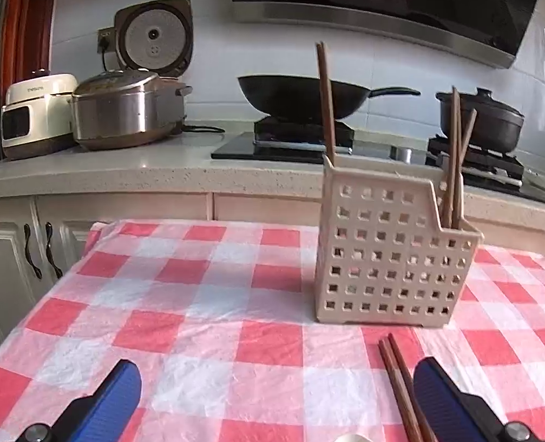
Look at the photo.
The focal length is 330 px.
**Checking: how far is the surface at (113, 54) from the surface at (202, 267)? Roughly is fine. Answer in a sentence.**
The distance is about 977 millimetres.

**Checking: how far is the surface at (332, 370) from the surface at (257, 372)? Roughly is fine. Answer in a sentence.**
The distance is about 61 millimetres.

**Checking: how far is the surface at (90, 319) from the surface at (347, 20)? Roughly is fine. Answer in a sentence.**
The distance is about 976 millimetres.

**camera to the surface at (90, 319) distance pls
Roughly is fine. Answer in a sentence.**
It's 288 millimetres away.

**How much farther off is the surface at (347, 20) than the surface at (332, 370)? Roughly is fine. Tell me briefly.**
Around 598 millimetres, I think.

**I want to know how far the surface at (113, 54) is from the camera. Roughly is fine. Answer in a sentence.**
It's roughly 966 millimetres from the lens.

**How far back from the lens is the surface at (257, 372)? Roughly is fine. Tell me briefly.**
Roughly 243 millimetres.

